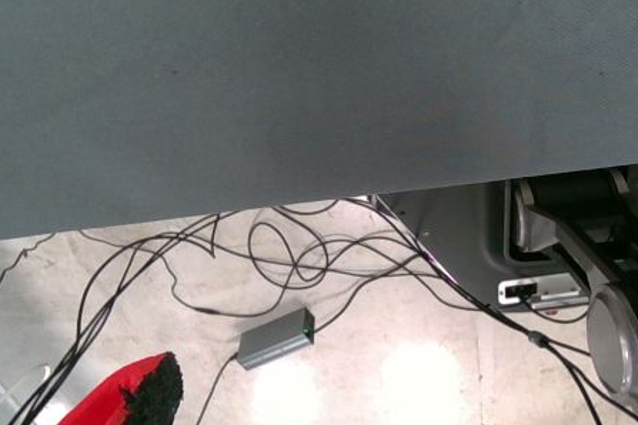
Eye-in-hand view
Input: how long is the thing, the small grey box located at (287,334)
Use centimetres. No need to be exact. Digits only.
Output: 21
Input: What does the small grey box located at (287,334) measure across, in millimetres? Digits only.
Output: 95
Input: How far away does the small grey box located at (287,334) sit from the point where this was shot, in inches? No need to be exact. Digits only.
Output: 55
